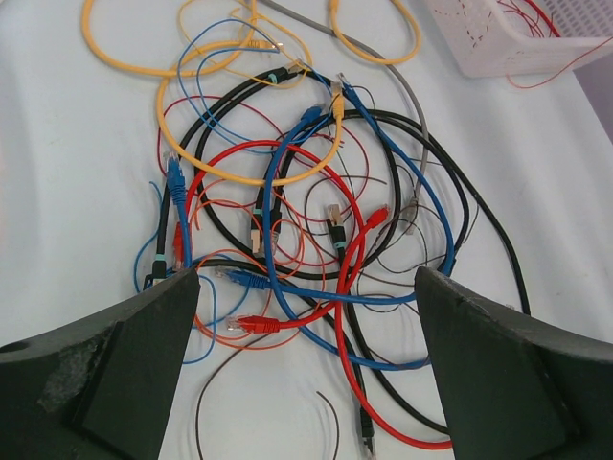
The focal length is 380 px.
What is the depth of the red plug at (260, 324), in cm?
30.1
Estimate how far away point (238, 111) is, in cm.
38.8
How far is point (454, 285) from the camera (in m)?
0.121
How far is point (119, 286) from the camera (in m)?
0.295
